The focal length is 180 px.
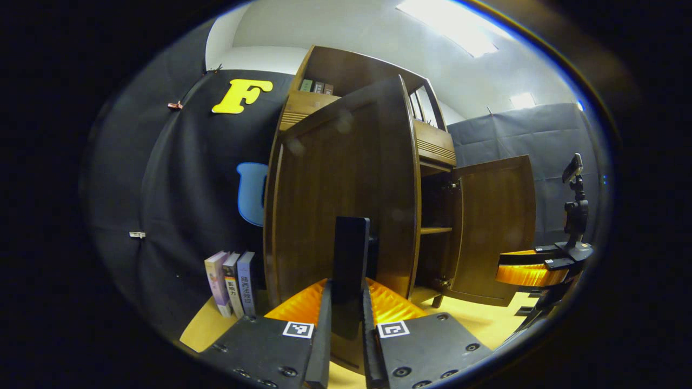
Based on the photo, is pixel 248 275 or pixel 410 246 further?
pixel 248 275

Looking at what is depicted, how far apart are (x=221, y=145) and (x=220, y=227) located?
1.388ft

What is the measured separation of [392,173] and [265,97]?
937 millimetres

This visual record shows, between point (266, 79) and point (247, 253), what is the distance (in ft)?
3.431

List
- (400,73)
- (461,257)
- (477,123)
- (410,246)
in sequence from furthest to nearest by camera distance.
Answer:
1. (477,123)
2. (400,73)
3. (461,257)
4. (410,246)

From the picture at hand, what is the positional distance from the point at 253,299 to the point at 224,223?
391 mm

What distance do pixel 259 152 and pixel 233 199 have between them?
26.5 centimetres

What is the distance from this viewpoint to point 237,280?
0.371 metres

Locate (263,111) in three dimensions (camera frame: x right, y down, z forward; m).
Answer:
(-0.404, -0.492, 0.706)

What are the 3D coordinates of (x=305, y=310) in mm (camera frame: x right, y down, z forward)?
(-21, 74, 78)

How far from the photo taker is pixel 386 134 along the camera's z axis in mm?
151

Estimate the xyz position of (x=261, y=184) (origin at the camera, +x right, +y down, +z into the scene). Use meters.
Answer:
(-0.352, -0.064, 0.690)

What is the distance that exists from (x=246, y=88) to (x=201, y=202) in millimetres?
723

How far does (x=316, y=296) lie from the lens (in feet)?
0.319

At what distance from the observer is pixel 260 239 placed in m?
0.674

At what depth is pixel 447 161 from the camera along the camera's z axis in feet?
1.575

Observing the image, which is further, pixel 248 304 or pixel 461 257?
pixel 461 257

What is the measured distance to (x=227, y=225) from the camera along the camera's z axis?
2.030ft

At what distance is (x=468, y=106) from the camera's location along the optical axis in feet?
5.830

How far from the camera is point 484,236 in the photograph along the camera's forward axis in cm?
37.7

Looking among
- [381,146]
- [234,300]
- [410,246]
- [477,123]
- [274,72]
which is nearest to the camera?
[410,246]

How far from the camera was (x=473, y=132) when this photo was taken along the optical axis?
1.039m

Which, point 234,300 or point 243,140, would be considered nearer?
point 234,300
